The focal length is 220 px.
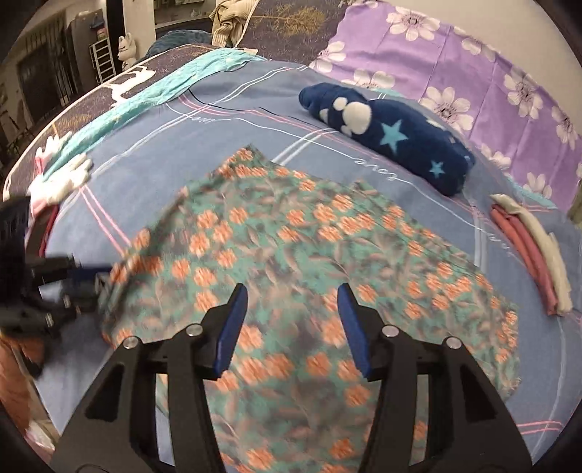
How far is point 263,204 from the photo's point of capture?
236 millimetres

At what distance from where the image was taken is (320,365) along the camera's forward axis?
0.144 meters

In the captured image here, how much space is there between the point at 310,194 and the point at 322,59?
2.851 ft

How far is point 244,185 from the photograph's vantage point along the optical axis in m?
0.250

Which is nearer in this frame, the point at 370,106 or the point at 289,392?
the point at 289,392

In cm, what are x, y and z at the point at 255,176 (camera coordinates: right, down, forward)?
(-4.3, -6.5, 25.9)

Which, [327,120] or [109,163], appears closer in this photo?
[109,163]

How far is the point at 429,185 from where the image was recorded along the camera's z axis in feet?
0.960

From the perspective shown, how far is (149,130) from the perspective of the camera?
0.372 metres

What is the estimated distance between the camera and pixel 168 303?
167mm

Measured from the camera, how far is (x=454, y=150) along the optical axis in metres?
0.266

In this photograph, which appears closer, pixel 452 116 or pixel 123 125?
pixel 123 125

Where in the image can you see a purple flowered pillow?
[473,73]

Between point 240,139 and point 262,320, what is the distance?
26.8 centimetres

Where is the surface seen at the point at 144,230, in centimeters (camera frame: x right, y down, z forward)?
(-14.2, -0.1, 18.2)

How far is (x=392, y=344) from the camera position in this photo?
6.7 centimetres

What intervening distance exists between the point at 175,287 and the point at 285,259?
10.3 centimetres

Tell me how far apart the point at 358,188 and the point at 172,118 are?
1.416 feet
